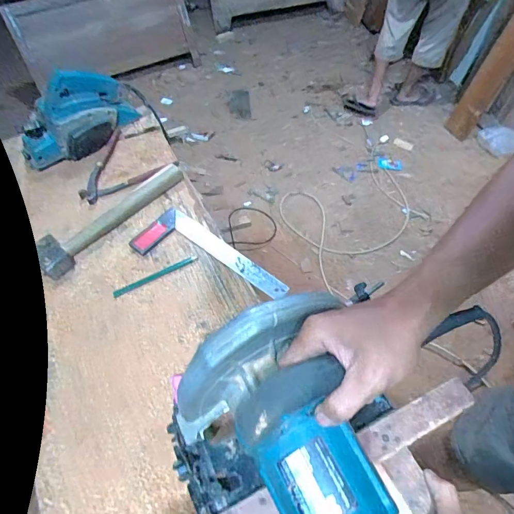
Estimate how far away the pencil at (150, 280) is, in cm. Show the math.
Edges: (113, 295), (196, 257)
Physical size across the view: about 17.2 cm
Apparent size = sqrt((196 - 113)^2 + (295 - 257)^2) = 91 px
Focal length: about 390 px
Depth = focal length * physical size / apparent size = 390 * 17.2 / 91 = 73.7 cm
